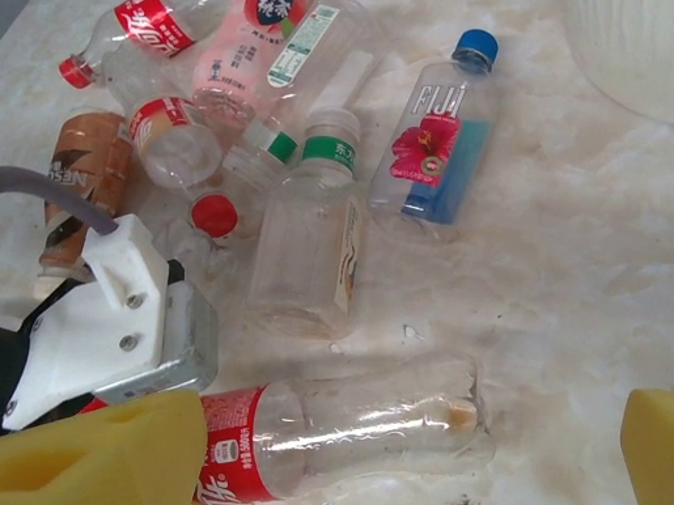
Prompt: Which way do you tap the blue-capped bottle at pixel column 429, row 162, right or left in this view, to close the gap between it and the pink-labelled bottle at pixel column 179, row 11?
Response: left

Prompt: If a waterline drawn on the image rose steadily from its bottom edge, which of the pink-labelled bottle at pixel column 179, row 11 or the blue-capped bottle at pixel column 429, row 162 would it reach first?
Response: the blue-capped bottle

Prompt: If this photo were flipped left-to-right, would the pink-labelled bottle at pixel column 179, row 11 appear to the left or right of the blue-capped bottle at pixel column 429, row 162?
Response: right

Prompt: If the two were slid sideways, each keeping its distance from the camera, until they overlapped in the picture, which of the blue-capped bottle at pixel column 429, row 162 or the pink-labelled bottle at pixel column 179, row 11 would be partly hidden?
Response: the pink-labelled bottle

